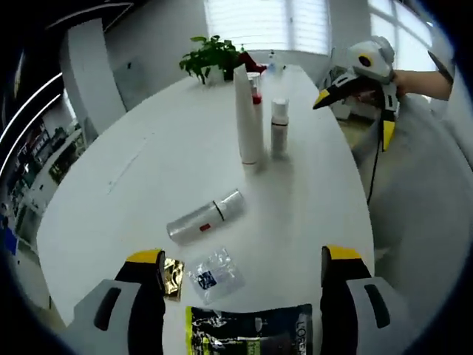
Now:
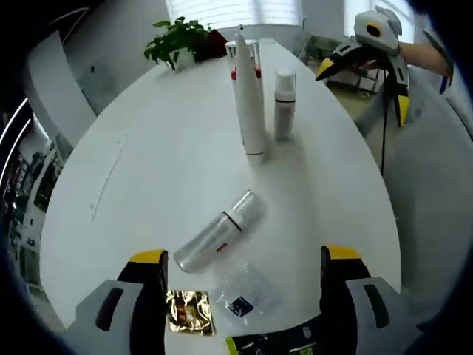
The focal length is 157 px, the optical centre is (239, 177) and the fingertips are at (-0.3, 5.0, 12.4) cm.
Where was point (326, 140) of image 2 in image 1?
[317, 161]
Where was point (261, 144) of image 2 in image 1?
[255, 156]
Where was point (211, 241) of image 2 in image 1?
[198, 221]
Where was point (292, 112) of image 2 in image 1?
[284, 134]
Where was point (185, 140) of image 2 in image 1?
[199, 147]
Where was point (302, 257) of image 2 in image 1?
[270, 251]
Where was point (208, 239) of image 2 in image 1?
[196, 219]
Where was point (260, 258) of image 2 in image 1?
[234, 245]
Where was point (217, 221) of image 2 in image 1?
[206, 207]
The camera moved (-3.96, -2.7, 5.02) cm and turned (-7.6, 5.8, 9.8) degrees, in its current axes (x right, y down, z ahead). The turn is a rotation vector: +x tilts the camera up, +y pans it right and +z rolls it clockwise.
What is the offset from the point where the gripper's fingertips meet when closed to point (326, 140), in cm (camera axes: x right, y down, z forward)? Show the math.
Match in image 1: (317, 161)
Lens distortion: too large to triangulate
Depth ≈ 25.1 cm
Right of the camera ≈ 15.9 cm
Down from the camera ≈ -6.9 cm
Offset = (right, down, depth) - fingertips = (15.9, -6.9, 25.1) - (-0.3, 5.0, 12.4) = (16.2, -11.9, 12.7) cm
If I closed now, would that point be between the fingertips? no
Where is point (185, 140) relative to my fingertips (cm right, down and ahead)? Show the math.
Match in image 1: (199, 147)
Lens distortion: too large to triangulate
Depth ≈ 29.8 cm
Right of the camera ≈ -10.9 cm
Down from the camera ≈ -7.4 cm
Offset = (right, down, depth) - fingertips = (-10.9, -7.4, 29.8) - (-0.3, 5.0, 12.4) = (-10.6, -12.4, 17.4) cm
If I closed now, would that point be between the fingertips? no
